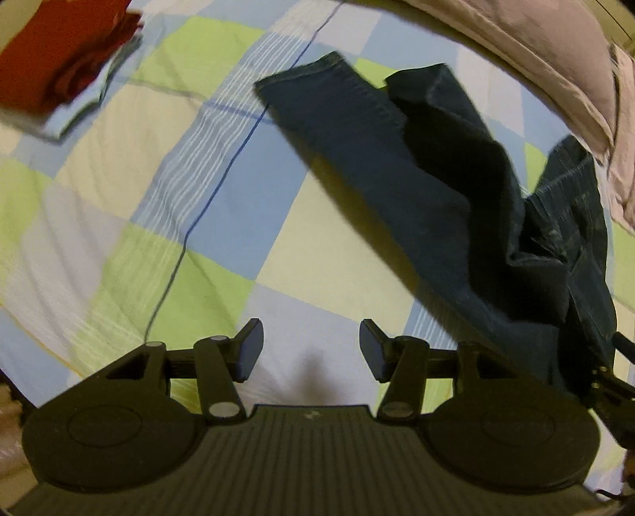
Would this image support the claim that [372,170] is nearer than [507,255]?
No

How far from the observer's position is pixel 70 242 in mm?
229

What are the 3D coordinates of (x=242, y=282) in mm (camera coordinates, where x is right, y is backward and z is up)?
(-60, -250, -23)

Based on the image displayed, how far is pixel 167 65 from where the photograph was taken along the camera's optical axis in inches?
11.74

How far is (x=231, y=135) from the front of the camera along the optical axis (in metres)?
0.28

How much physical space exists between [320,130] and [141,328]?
26.0cm

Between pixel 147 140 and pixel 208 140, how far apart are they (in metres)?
0.07

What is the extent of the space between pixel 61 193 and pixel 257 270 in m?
0.25

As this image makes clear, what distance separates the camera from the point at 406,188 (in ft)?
0.91

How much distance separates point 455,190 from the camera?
0.898 feet

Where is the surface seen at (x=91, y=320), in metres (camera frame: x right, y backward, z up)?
(-0.204, -0.216, -0.061)

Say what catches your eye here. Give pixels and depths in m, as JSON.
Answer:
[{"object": "checked bedspread", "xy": [118, 190], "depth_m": 0.251}]

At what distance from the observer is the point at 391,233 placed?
0.27 m

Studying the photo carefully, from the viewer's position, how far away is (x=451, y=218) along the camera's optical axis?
26.7cm

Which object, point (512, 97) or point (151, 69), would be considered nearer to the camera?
point (151, 69)

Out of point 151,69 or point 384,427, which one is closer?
point 384,427

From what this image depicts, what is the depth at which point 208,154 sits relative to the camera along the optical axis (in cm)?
27.6

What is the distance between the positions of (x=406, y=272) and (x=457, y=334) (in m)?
0.08
